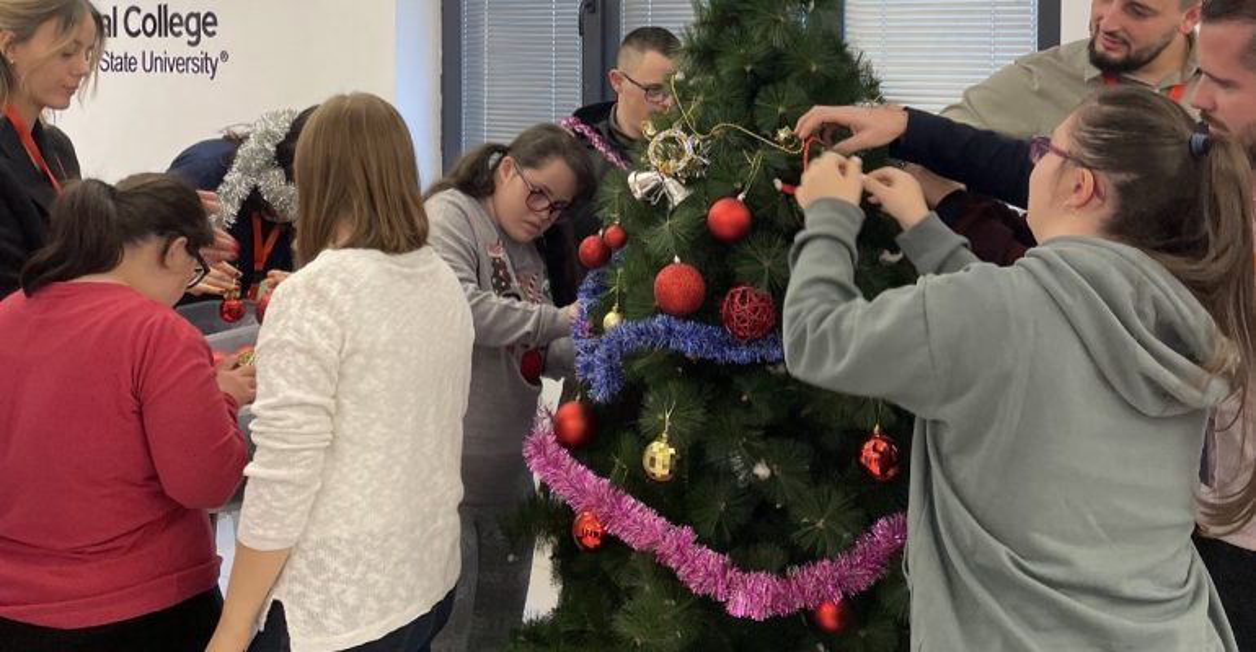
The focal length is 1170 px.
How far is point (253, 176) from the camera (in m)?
2.90
